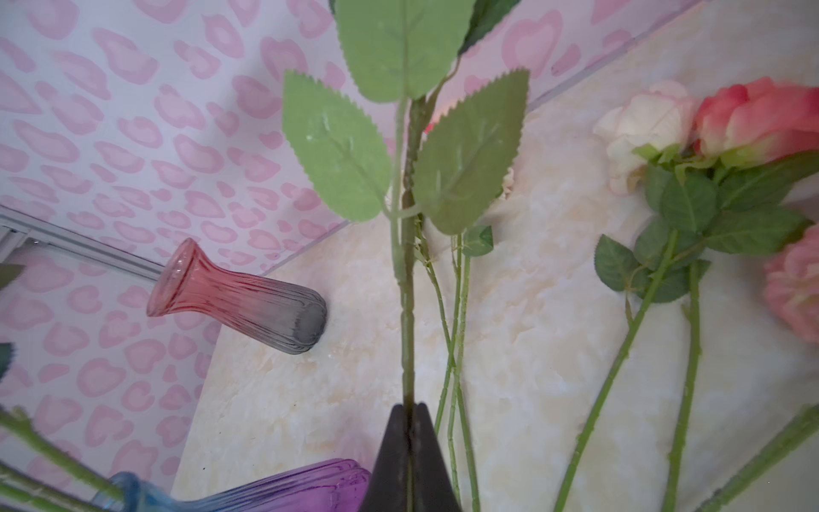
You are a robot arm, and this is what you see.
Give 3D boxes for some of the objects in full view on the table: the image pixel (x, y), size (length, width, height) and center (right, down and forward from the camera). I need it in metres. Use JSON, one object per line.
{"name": "white artificial rose", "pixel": [661, 117], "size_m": [0.072, 0.049, 0.057], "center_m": [0.216, -0.102, 0.265]}

